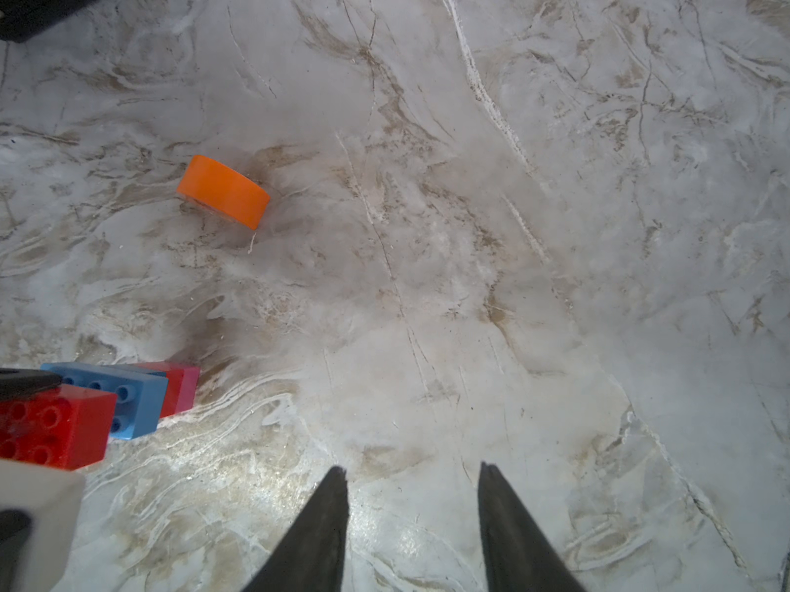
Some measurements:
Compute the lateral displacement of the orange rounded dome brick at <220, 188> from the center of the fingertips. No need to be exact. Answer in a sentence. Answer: The arm's lateral step to align the jaws with the orange rounded dome brick at <220, 188> is 152 mm to the left.
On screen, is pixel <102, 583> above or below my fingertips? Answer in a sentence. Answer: Pixel <102, 583> appears below the fingertips in the photo.
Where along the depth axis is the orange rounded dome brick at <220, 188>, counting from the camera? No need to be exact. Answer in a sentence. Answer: The distance between the camera and the orange rounded dome brick at <220, 188> comes out to 256 mm.
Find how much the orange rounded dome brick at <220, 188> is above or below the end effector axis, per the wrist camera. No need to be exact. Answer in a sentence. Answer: In the gripper frame, the vertical correction needed to align with the orange rounded dome brick at <220, 188> is 41 mm up.
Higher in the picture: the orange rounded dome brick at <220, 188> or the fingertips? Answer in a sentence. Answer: The orange rounded dome brick at <220, 188> is higher in the picture.
